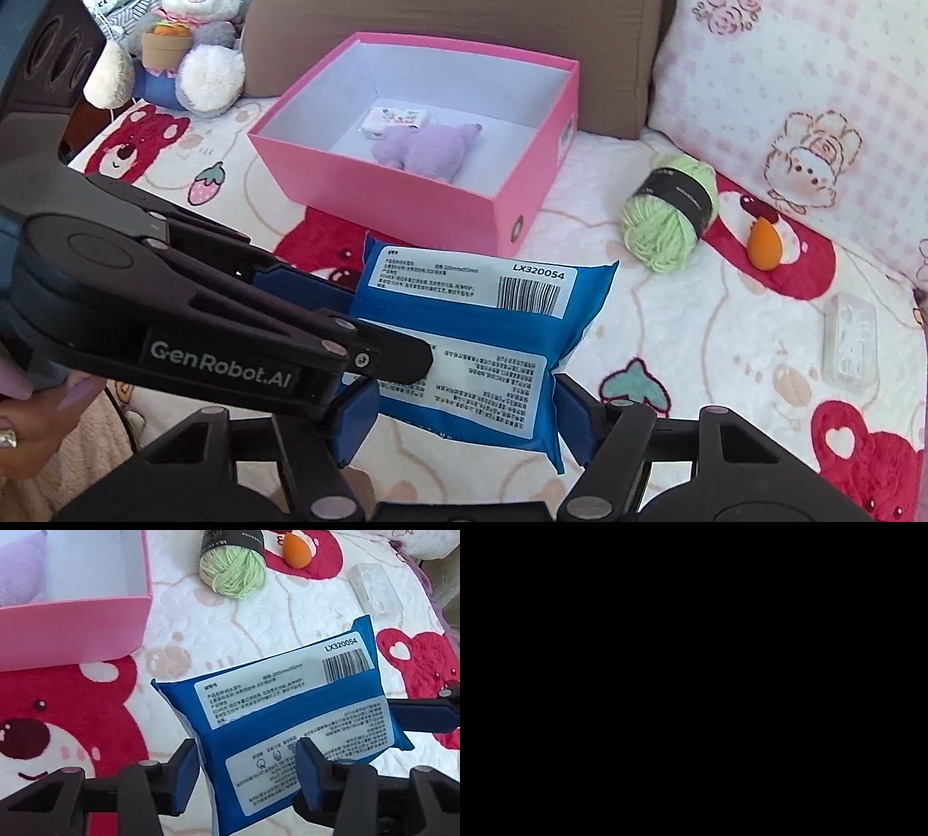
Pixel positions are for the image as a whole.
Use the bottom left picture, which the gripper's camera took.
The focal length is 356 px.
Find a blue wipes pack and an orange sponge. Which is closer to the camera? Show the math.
Blue wipes pack: at (291, 713), depth ≈ 16.6 cm
Orange sponge: at (295, 549), depth ≈ 47.2 cm
Comparison: 16.6 < 47.2
Answer: blue wipes pack
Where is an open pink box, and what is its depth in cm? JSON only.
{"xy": [5, 637], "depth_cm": 23.7}
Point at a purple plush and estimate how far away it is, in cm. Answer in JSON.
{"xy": [5, 580], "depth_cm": 28.6}
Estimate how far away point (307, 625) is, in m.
0.45
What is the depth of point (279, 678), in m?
0.17
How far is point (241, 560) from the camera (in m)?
0.38
